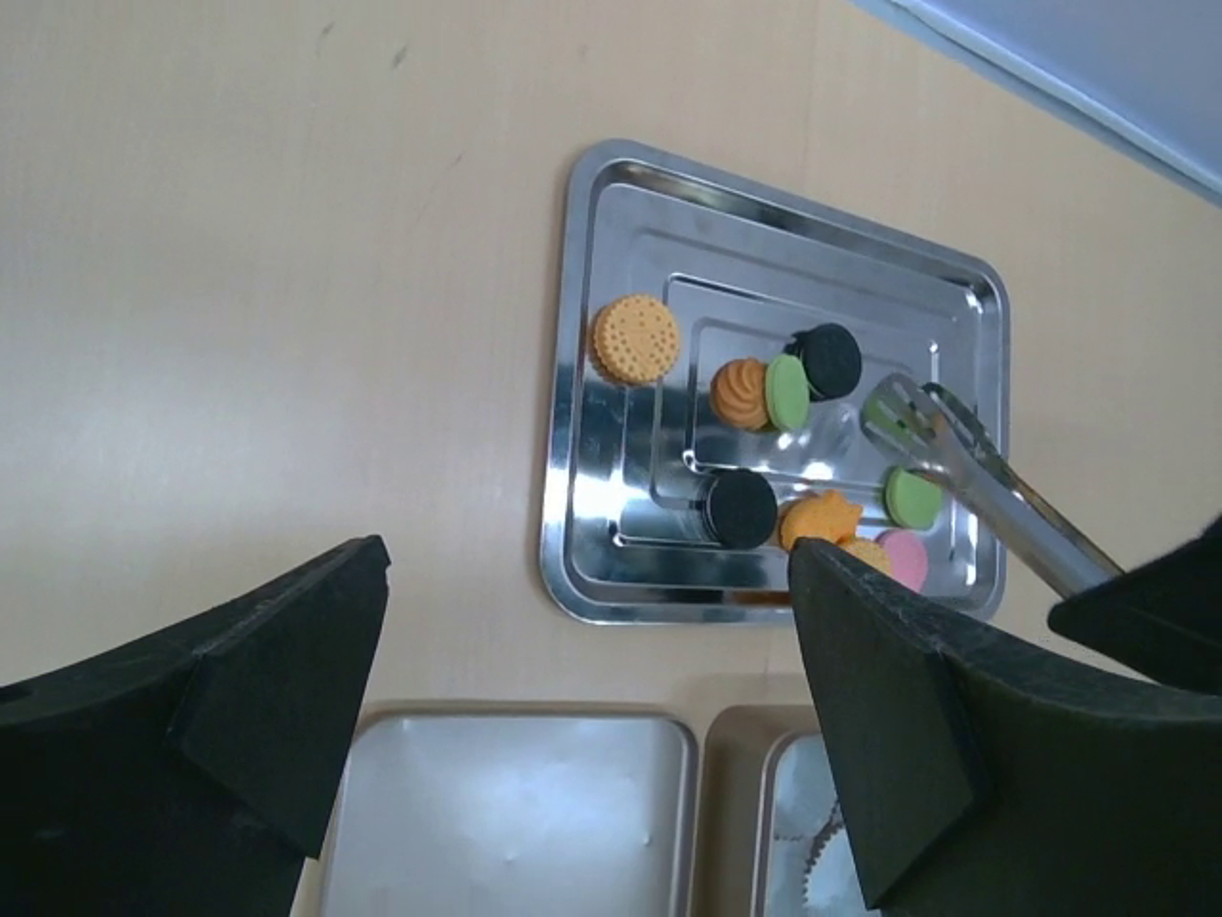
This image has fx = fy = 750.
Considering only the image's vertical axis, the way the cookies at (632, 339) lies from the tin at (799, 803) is up.
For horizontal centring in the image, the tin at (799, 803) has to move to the left.
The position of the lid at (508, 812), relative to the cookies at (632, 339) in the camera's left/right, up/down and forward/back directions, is 6.1 cm left, 23.6 cm down and 3.3 cm back.
